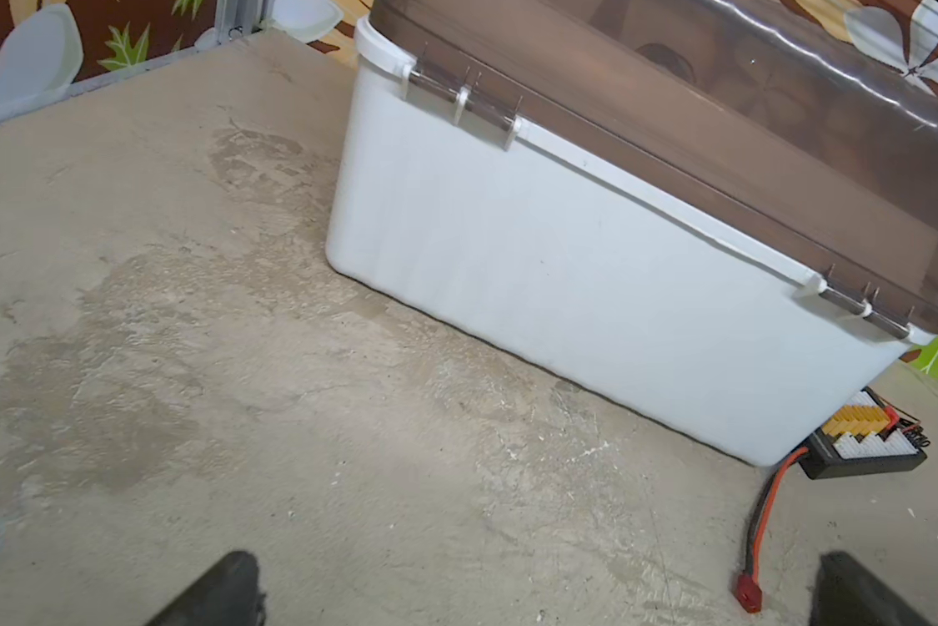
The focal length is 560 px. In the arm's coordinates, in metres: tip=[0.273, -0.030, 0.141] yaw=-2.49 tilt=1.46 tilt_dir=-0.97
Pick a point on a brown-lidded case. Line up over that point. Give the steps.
Brown-lidded case: pixel (607, 259)
Where the gripper would land: below the picture
Offset right in the picture ≈ 0.063 m
Offset up in the picture ≈ 0.193 m
Picture right, in the arm's axes = (cos(yaw), sin(yaw)) = (cos(-2.49), sin(-2.49)) = (-0.795, -0.606)
Picture up, in the arm's axes = (-sin(yaw), cos(yaw)) = (0.606, -0.795)
Move = offset right · picture right + offset up · picture up = 0.063 · (-0.795, -0.606) + 0.193 · (0.606, -0.795) = (0.067, -0.192) m
New position = tip + move = (0.273, -0.030) + (0.067, -0.192) = (0.340, -0.222) m
Length of the move = √(0.067² + (-0.192)²) = 0.203 m
Lined up already (within 0.02 m)? 0.203 ≥ 0.02, so no
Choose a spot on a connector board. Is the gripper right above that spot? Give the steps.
Connector board: pixel (865, 446)
Where the gripper would land: below the picture
Offset right in the picture ≈ 0.330 m
Offset up in the picture ≈ 0.229 m
Picture right, in the arm's axes = (cos(yaw), sin(yaw)) = (cos(-2.49), sin(-2.49)) = (-0.795, -0.606)
Picture up, in the arm's axes = (-sin(yaw), cos(yaw)) = (0.606, -0.795)
Move = offset right · picture right + offset up · picture up = 0.330 · (-0.795, -0.606) + 0.229 · (0.606, -0.795) = (-0.124, -0.382) m
New position = tip + move = (0.273, -0.030) + (-0.124, -0.382) = (0.149, -0.412) m
Length of the move = √((-0.124)² + (-0.382)²) = 0.402 m
Lined up (within 0.02 m)? 0.402 ≥ 0.02, so no
